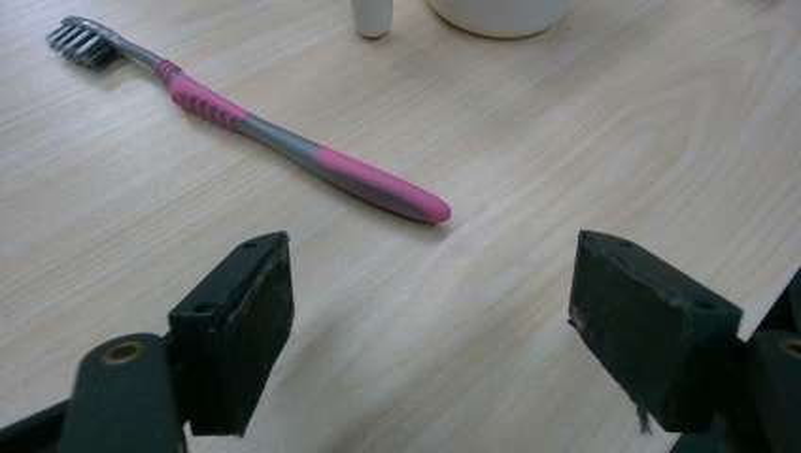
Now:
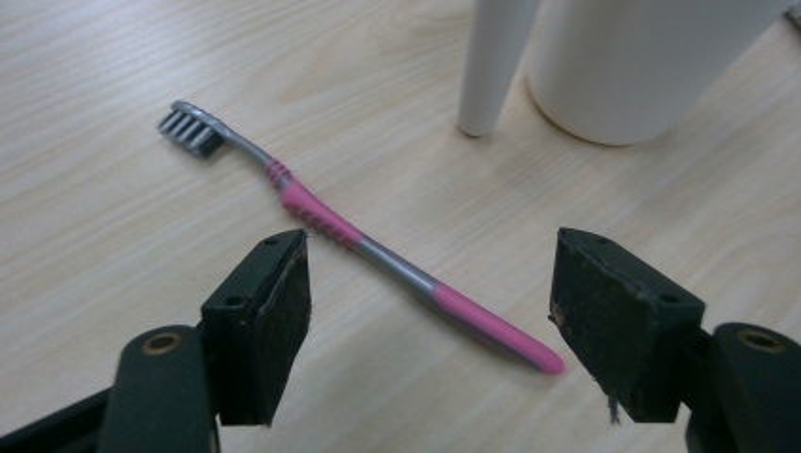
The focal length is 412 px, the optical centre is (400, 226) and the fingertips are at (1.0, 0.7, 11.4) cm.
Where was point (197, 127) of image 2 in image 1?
[86, 35]
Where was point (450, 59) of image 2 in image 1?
out of view
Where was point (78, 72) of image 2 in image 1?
out of view
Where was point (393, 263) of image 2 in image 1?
[280, 136]
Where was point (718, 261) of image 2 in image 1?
[610, 126]
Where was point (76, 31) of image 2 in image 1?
out of view
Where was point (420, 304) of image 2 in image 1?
[310, 175]
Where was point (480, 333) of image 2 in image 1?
[363, 186]
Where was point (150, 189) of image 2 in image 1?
[38, 99]
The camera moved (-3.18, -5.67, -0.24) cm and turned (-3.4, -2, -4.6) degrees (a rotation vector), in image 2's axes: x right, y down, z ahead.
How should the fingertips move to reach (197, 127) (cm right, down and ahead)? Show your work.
In image 1: (86, 35)
Lens distortion: small
Corrected for the turn = (86, 35) rotated by (3.4, 2, 4.6) degrees = (116, -15)
Shift in y = -15 - 127 = -142 px
Pixels from centre = -15 - 226 = -241 px
Depth = (focal length * move down - pixels from centre * move ahead) / shift = (412 * (-5.67) - (-241) * (-0.24)) / (-142) = (-2336.04 - 57.84) / (-142) = -2393.88 / (-142) = 16.9 cm
Right of the camera = (x - centre x) * depth / focal length = (197 - 400) * 16.9 / 412 = -8.3 cm
Down from the camera = (y - centre y) * depth / focal length = (127 - 226) * 16.9 / 412 = -4.1 cm
From the fingertips = (right, down, depth) - fingertips = (-8.3, -4.1, 16.9) - (1.0, 0.7, 11.4) = (-9.3, -4.8, 5.5) cm
Between the fingers? no
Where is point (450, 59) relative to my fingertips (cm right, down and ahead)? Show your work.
In image 1: out of view, so can't triangulate
Depth ≈ 20.7 cm
Right of the camera = (x - centre x) * depth / focal length = (450 - 400) * 20.7 / 412 = 2.5 cm
Down from the camera = (y - centre y) * depth / focal length = (59 - 226) * 20.7 / 412 = -8.4 cm
From the fingertips = (right, down, depth) - fingertips = (2.5, -8.4, 20.7) - (1.0, 0.7, 11.4) = (1.5, -9.1, 9.3) cm
Between the fingers? no
